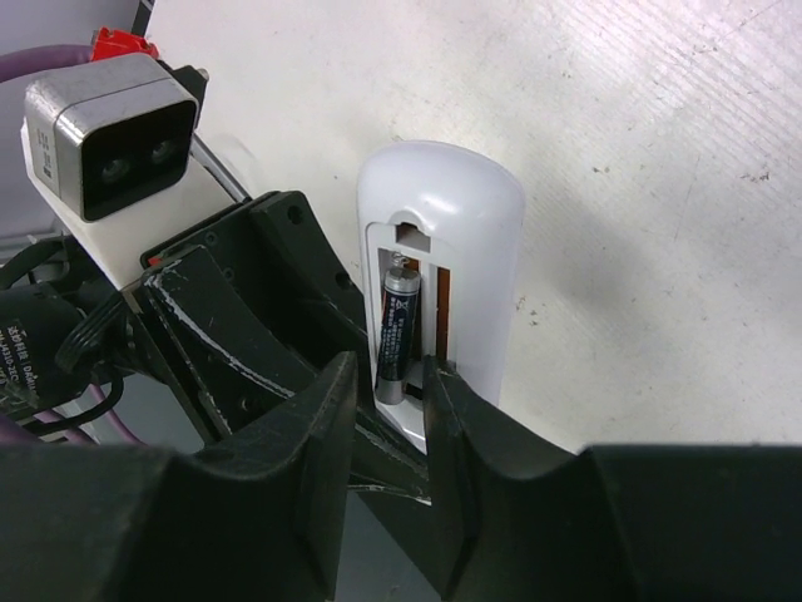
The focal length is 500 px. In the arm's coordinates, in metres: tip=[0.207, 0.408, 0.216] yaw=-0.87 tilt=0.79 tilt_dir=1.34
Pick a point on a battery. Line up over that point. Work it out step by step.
Battery: pixel (402, 281)
Where the gripper would land: (557, 257)
Error right in the picture ≈ 0.008 m, ignoring height (the point only appears left of the landing spot because of the viewpoint)
Error up in the picture ≈ 0.027 m, ignoring height (the point only appears below the landing spot because of the viewpoint)
Picture right, in the arm's axes = (cos(yaw), sin(yaw)) = (cos(-0.87), sin(-0.87)) = (0.645, -0.764)
Picture up, in the arm's axes = (-sin(yaw), cos(yaw)) = (0.764, 0.645)
Move = error right × picture right + error up × picture up = 0.008 × (0.645, -0.764) + 0.027 × (0.764, 0.645) = (0.026, 0.011) m
Target = tip + move = (0.207, 0.408) + (0.026, 0.011) = (0.233, 0.419) m
Distance to move = √(0.026² + 0.011²) = 0.028 m
Lined up before the move (within 0.02 m)? 0.028 ≥ 0.02, so no
